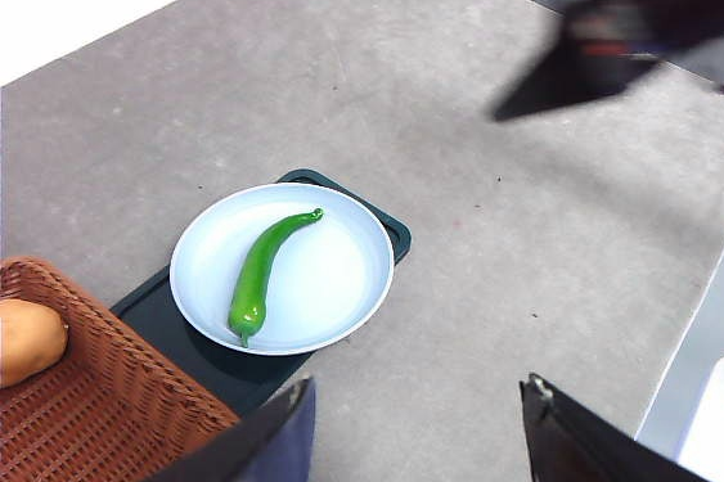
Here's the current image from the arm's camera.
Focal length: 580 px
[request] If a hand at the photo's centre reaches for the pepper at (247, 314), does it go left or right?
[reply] left
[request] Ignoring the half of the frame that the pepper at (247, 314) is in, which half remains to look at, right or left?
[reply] right
